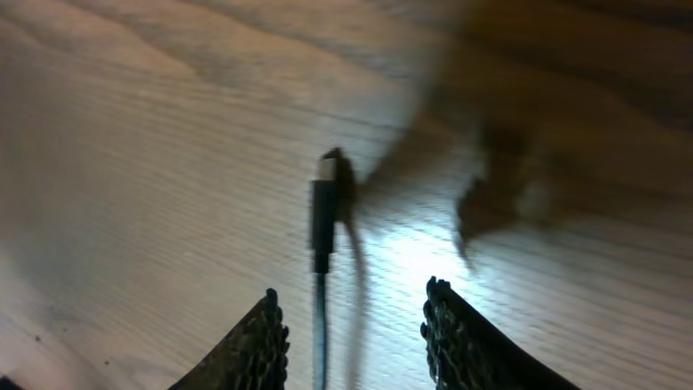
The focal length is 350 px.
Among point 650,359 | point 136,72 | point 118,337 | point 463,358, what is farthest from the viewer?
point 118,337

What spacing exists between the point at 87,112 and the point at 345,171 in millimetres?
124

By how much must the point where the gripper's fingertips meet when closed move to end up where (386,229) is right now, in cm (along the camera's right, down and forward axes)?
(1.4, -2.3, 2.0)

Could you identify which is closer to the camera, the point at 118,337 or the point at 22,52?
the point at 22,52

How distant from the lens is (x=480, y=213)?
10.0 centimetres

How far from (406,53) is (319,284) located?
0.086m

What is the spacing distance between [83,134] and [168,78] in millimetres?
67

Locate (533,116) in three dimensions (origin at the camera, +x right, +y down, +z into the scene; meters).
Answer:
(0.046, -0.019, 0.085)

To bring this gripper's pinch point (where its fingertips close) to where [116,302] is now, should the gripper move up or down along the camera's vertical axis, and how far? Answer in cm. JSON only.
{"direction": "down", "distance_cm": 3.2}

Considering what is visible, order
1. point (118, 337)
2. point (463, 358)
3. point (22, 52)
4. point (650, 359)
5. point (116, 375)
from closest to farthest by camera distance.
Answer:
point (463, 358), point (650, 359), point (22, 52), point (118, 337), point (116, 375)

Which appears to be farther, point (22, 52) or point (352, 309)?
point (22, 52)

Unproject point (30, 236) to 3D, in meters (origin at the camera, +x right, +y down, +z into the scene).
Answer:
(-0.202, 0.028, 0.225)

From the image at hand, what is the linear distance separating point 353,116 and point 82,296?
0.761 ft

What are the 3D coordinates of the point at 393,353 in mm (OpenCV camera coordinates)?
(19, 62, 135)

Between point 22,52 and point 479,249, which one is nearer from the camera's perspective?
point 479,249

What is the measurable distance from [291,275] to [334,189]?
47 mm

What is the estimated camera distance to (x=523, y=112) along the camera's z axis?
86 mm

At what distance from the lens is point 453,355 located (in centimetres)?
6.4

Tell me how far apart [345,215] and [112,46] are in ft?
0.360

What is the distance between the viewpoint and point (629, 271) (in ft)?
0.294

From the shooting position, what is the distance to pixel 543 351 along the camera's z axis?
4.28 inches

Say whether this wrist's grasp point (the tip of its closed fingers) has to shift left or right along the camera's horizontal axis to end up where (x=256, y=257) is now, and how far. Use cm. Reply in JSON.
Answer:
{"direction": "left", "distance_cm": 3.6}

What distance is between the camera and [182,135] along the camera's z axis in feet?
0.445

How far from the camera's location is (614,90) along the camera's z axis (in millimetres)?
77

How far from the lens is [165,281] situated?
7.11 inches

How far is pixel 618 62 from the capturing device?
75 mm

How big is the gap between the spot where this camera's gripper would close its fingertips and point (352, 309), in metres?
0.041
